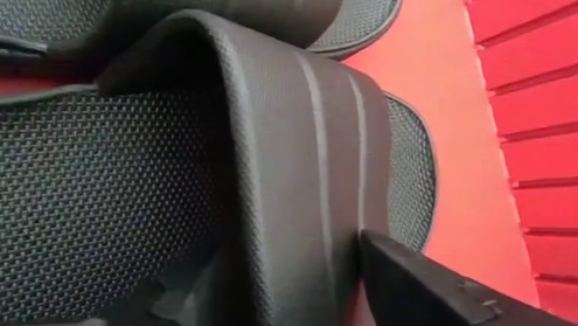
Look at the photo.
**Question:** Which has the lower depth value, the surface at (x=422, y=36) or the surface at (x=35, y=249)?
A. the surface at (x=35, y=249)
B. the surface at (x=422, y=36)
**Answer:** A.

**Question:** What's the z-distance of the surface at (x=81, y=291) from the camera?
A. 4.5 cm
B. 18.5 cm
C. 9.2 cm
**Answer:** C.

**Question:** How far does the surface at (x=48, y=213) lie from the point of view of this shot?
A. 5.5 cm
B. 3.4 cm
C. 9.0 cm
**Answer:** C.

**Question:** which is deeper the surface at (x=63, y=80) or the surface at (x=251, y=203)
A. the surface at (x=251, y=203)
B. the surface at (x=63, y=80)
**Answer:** B.

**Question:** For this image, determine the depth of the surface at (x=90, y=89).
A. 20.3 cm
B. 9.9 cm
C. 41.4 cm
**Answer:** B.

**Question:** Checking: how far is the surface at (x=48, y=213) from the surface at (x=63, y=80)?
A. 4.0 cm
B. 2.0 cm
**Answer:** A.

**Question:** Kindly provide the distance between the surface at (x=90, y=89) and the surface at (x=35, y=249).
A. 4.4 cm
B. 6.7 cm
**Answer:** A.

